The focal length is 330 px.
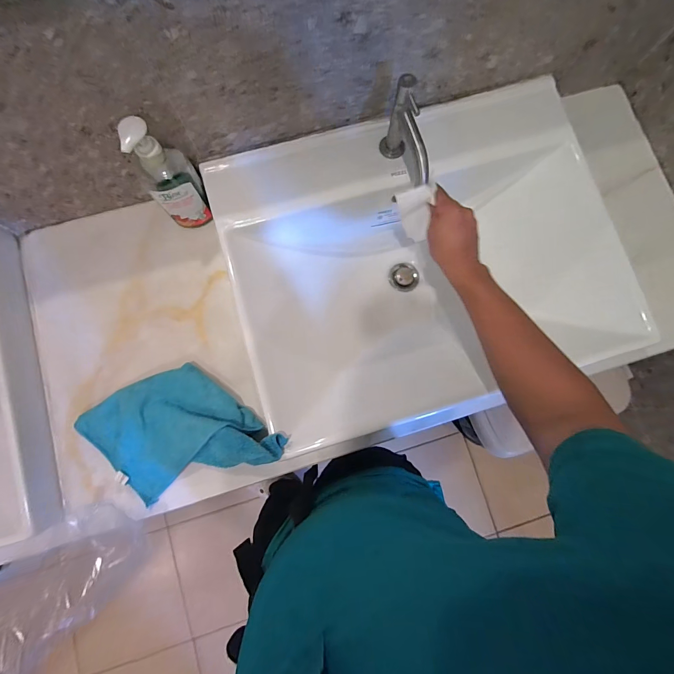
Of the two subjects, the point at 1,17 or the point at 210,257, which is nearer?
the point at 1,17

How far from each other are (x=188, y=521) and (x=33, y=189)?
1223mm

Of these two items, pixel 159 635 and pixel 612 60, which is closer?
pixel 612 60

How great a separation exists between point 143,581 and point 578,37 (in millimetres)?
1914

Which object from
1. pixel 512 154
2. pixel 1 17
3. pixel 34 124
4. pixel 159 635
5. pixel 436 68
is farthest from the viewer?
pixel 159 635

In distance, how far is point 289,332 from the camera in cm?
53.0

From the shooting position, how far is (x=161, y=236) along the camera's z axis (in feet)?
1.914

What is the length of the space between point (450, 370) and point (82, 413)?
58.6 cm

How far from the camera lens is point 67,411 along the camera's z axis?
529 mm

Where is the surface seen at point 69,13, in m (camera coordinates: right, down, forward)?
(-0.247, -0.298, 0.308)

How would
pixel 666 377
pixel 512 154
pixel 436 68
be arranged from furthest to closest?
pixel 666 377
pixel 512 154
pixel 436 68

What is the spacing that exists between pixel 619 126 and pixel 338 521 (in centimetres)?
83.6

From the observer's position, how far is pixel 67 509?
51.1 cm

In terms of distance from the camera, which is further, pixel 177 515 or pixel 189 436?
pixel 177 515

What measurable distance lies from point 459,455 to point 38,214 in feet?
4.701

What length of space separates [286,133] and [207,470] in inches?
21.60

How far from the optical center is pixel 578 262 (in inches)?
22.32

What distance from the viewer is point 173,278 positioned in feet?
1.882

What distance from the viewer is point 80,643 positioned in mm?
1200

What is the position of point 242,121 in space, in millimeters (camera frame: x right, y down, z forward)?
(-137, -311, 481)

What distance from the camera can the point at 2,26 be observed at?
304 mm

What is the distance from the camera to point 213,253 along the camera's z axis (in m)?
0.574

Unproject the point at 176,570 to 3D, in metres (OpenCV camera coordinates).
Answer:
(-0.607, 0.887, 1.265)
